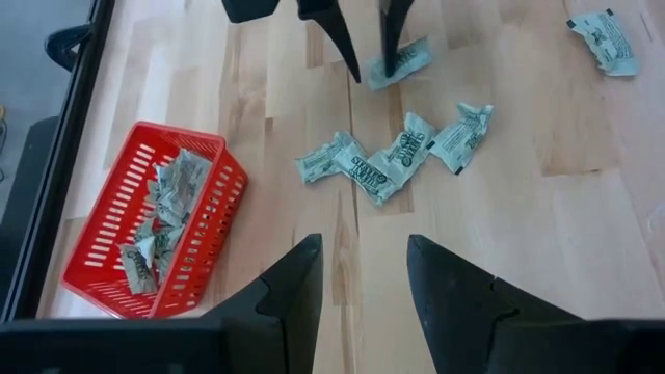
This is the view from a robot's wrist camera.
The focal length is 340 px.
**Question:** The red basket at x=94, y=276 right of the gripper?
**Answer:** no

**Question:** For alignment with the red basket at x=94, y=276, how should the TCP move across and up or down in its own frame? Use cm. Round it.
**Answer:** left 22, then down 11

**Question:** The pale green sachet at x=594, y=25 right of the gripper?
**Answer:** yes

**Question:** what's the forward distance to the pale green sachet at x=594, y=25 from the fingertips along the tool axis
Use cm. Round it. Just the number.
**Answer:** 16

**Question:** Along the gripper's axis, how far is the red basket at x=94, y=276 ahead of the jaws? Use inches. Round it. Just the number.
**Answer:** 6

